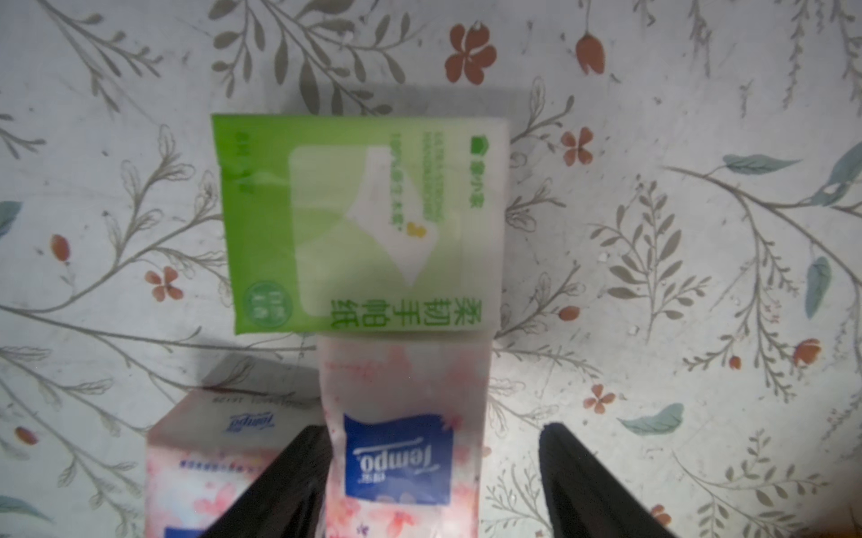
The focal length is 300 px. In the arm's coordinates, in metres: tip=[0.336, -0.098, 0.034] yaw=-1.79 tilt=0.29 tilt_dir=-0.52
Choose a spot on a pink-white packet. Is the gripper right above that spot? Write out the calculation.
Pink-white packet: pixel (405, 391)
Going straight down, the gripper lands at: (430, 439)
Gap right in the image ≈ -0.007 m
Gap up in the image ≈ 0.020 m
Image right, in the arm's axes = (cos(yaw), sin(yaw)) = (cos(-1.79), sin(-1.79)) = (-0.217, -0.976)
Image up, in the arm's axes = (-sin(yaw), cos(yaw)) = (0.976, -0.217)
Move = gap right · image right + gap up · image up = -0.007 · (-0.217, -0.976) + 0.020 · (0.976, -0.217) = (0.021, 0.002) m
Target = tip + move = (0.336, -0.098) + (0.021, 0.002) = (0.357, -0.096) m
Length of the move = √(0.021² + 0.002²) = 0.021 m
Lined up (within 0.02 m)? 0.021 ≥ 0.02, so no
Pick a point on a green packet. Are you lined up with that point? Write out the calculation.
Green packet: pixel (366, 204)
Going straight down, the gripper lands at: (430, 439)
Gap right in the image ≈ -0.016 m
Gap up in the image ≈ 0.068 m
Image right, in the arm's axes = (cos(yaw), sin(yaw)) = (cos(-1.79), sin(-1.79)) = (-0.217, -0.976)
Image up, in the arm's axes = (-sin(yaw), cos(yaw)) = (0.976, -0.217)
Move = gap right · image right + gap up · image up = -0.016 · (-0.217, -0.976) + 0.068 · (0.976, -0.217) = (0.070, 0.001) m
Target = tip + move = (0.336, -0.098) + (0.070, 0.001) = (0.406, -0.097) m
Length of the move = √(0.070² + 0.001²) = 0.070 m
Lined up (within 0.02 m)? 0.070 ≥ 0.02, so no
